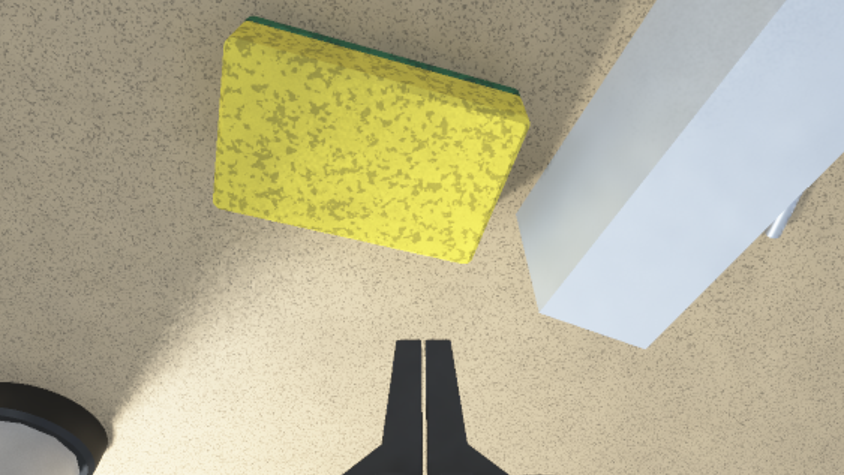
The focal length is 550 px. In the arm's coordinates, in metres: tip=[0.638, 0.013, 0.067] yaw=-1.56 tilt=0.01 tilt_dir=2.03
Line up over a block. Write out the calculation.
Block: at (706, 135)
Going straight down, the gripper lands at: (424, 179)
Offset right in the image ~ 0.080 m
Offset up in the image ~ 0.033 m
Image right, in the arm's axes = (cos(yaw), sin(yaw)) = (cos(-1.56), sin(-1.56)) = (0.011, -1.000)
Image up, in the arm's axes = (-sin(yaw), cos(yaw)) = (1.000, 0.011)
Move = offset right * image right + offset up * image up = 0.080 * (0.011, -1.000) + 0.033 * (1.000, 0.011) = (0.034, -0.080) m
New position = tip + move = (0.638, 0.013) + (0.034, -0.080) = (0.672, -0.067) m
Length of the move = sqrt(0.034**2 + (-0.080)**2) = 0.087 m
Lined up before moving (within 0.02 m)? 0.087 >= 0.02, so no
